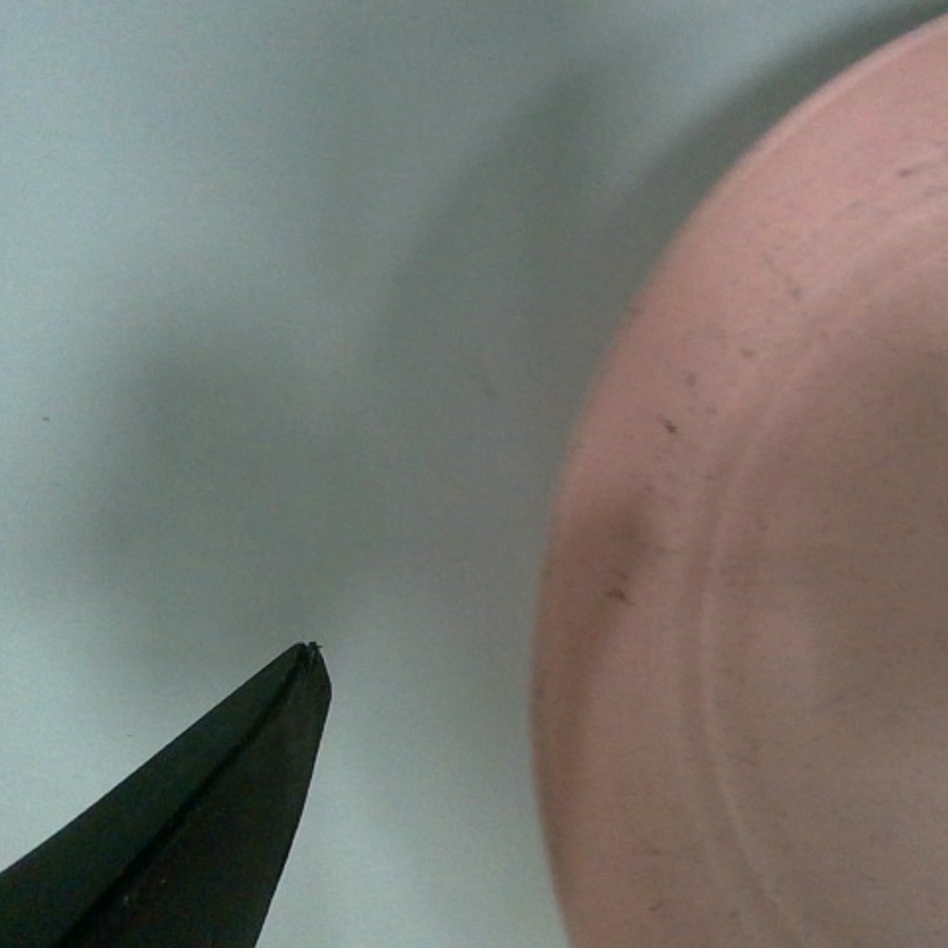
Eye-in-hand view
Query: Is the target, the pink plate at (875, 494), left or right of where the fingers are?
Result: Right.
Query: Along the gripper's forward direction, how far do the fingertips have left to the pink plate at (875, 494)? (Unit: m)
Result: 0.045m.
